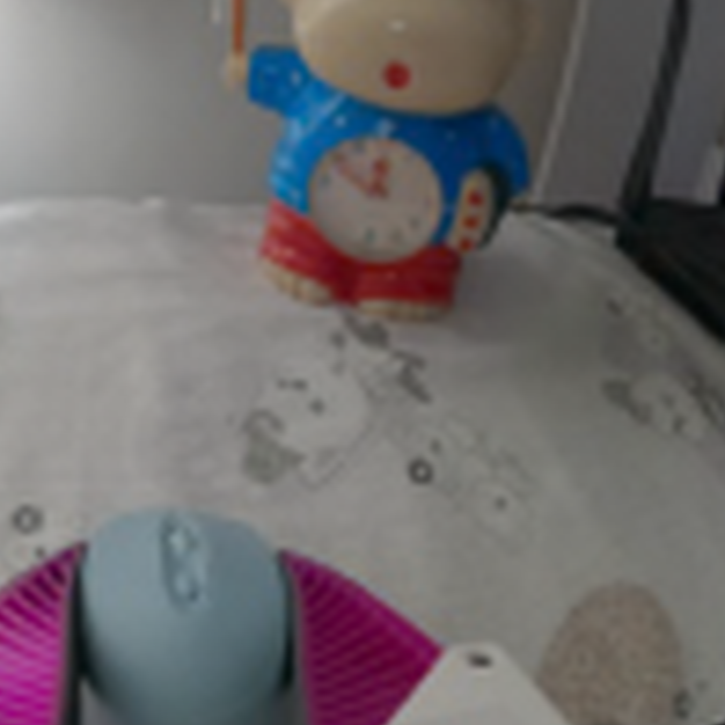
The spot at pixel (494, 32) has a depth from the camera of 23.6 cm.
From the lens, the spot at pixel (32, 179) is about 56.2 cm away.
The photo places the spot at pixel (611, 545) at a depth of 25.1 cm.
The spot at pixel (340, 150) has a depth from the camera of 28.1 cm.
